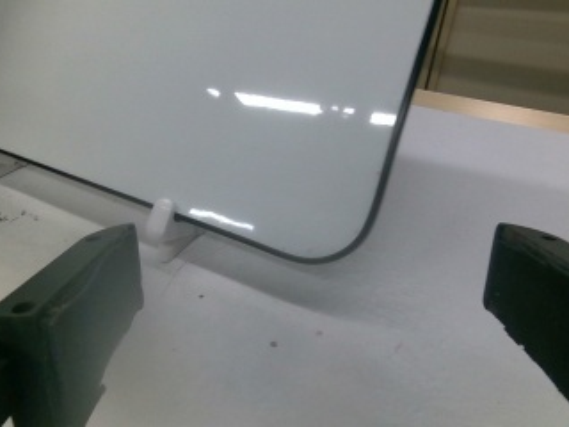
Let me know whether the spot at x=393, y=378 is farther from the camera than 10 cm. yep
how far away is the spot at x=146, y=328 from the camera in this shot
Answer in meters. It's roughly 0.184 m from the lens.
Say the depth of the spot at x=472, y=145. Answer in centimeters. The camera is 32.2 cm from the spot at x=472, y=145.
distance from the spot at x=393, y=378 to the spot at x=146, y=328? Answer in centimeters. Best guess: 11.5 cm.
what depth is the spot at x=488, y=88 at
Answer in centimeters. That's 130.5 cm.
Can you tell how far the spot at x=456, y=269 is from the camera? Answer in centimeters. I'd say 21.6 cm.
